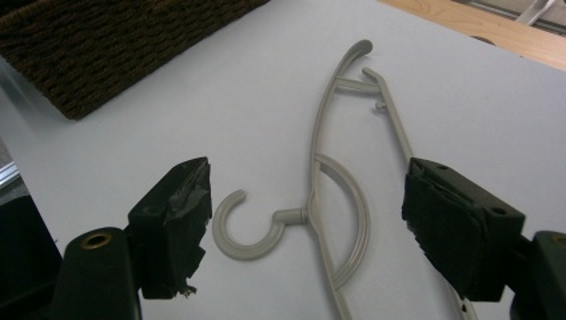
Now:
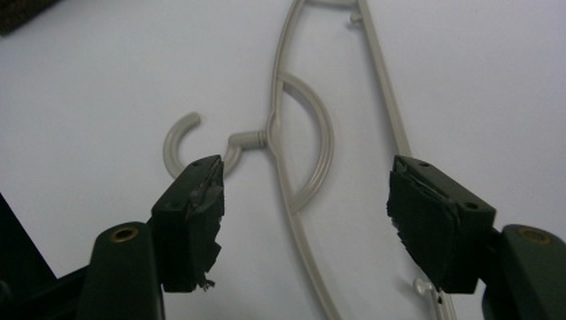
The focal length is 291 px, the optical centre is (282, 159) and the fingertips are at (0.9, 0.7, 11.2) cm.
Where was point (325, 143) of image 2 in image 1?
[361, 219]
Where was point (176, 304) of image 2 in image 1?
out of view
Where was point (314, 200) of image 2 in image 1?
[355, 276]
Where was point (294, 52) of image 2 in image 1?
[327, 135]
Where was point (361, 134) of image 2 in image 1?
[394, 210]
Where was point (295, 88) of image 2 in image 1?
[331, 168]
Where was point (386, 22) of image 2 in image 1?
[407, 107]
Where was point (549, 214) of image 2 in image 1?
out of view
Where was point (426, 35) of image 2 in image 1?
[444, 120]
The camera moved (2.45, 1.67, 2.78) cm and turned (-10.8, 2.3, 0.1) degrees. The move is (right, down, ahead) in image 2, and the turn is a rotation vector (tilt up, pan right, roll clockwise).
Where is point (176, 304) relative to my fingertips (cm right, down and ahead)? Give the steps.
In image 1: out of view, so can't triangulate
Depth ≈ 19.5 cm
Right of the camera = (x - centre x) · depth / focal length = (176 - 282) · 19.5 / 291 = -7.1 cm
Down from the camera = (y - centre y) · depth / focal length = (304 - 159) · 19.5 / 291 = 9.7 cm
Offset = (right, down, depth) - fingertips = (-7.1, 9.7, 19.5) - (0.9, 0.7, 11.2) = (-8.0, 9.0, 8.3) cm
Would the fingertips close on that exact spot? no
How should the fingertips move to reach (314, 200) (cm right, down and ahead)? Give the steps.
In image 1: (355, 276)
Lens distortion: small
Without the rotation = (355, 276) rotated by (10.8, -2.3, -0.1) degrees = (339, 215)
Shift in x = 339 - 314 = 25 px
Pixels from centre = 339 - 282 = 57 px
Depth = (focal length · move right - pixels from centre · move ahead) / shift = (291 · 2.45 - 57 · 2.78) / 25 = (712.95 - 158.46) / 25 = 554.49 / 25 = 22.2 cm
Right of the camera = (x - centre x) · depth / focal length = (314 - 282) · 22.2 / 291 = 2.4 cm
Down from the camera = (y - centre y) · depth / focal length = (200 - 159) · 22.2 / 291 = 3.1 cm
Offset = (right, down, depth) - fingertips = (2.4, 3.1, 22.2) - (0.9, 0.7, 11.2) = (1.5, 2.4, 11.0) cm
Would the fingertips close on that exact spot? no
